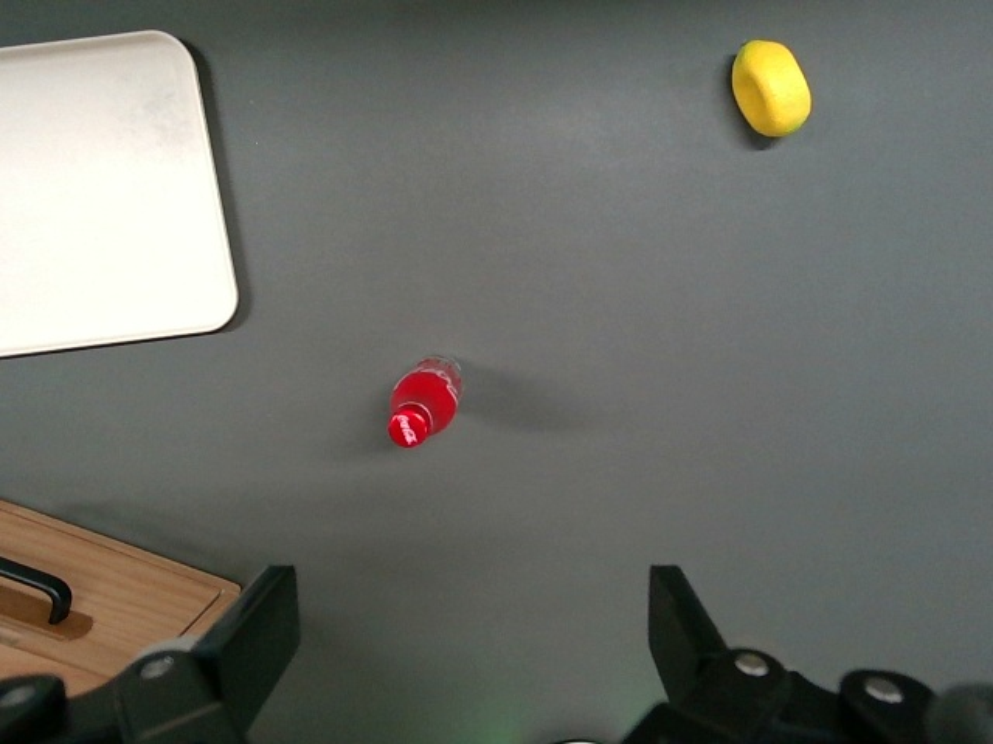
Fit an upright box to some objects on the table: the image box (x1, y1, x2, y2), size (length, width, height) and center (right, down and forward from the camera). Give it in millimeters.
red soda bottle: [388, 356, 462, 448]; [44, 44, 182]; [-54, 14, 499] mm
yellow lemon: [731, 40, 811, 138]; [84, 51, 51]; [236, -248, 524] mm

